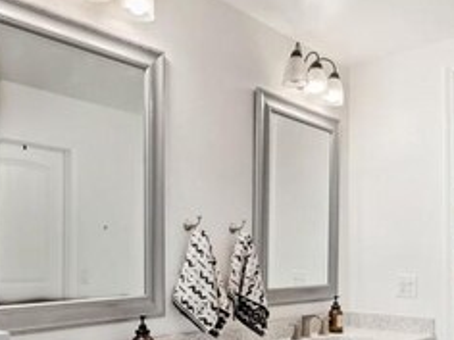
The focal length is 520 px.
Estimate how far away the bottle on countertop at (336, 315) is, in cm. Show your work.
Endpoints: (336, 296), (336, 334)
Physical size ≈ 21.3 cm
Size in the image = 334 - 296 = 38 px
Distance from the camera = focal length * physical size / size in the image = 520 * 21.3 / 38 = 291.5 cm
